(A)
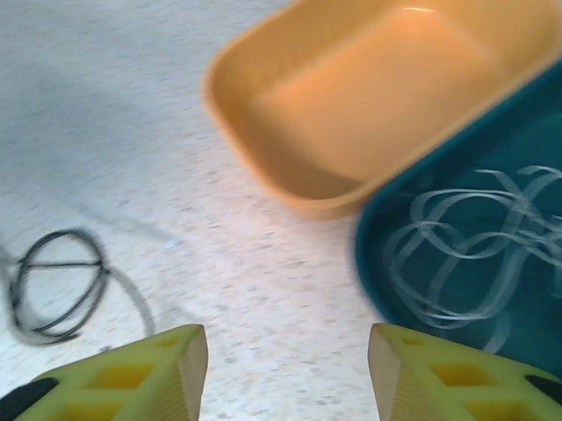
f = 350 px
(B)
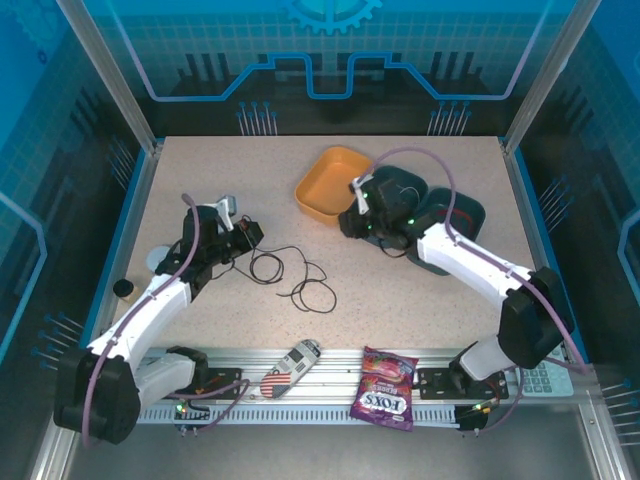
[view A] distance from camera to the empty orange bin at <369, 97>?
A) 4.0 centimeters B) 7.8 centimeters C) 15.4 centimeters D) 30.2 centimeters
D
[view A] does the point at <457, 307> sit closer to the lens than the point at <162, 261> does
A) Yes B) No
A
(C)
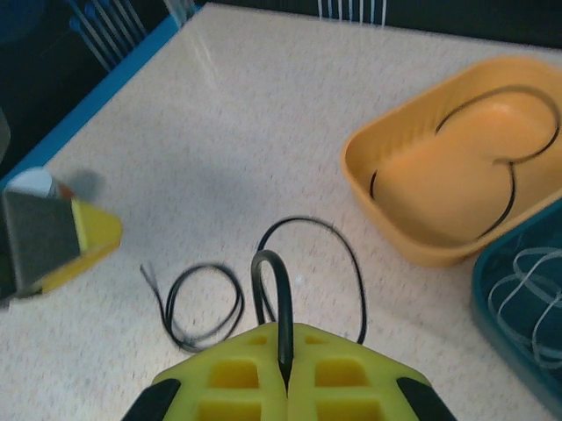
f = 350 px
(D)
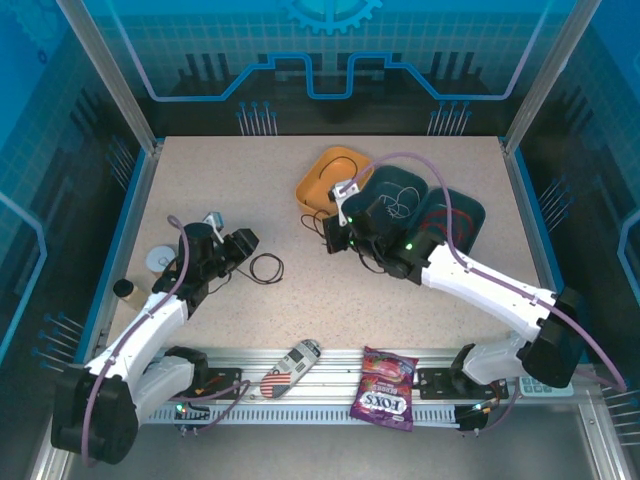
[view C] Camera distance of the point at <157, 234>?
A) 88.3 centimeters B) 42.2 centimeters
B
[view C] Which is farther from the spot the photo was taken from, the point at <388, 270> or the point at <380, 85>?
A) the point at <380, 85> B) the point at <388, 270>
A
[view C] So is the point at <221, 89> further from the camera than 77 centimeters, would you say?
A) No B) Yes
A
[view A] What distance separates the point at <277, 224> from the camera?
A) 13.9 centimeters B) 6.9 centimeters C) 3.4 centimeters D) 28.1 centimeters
D
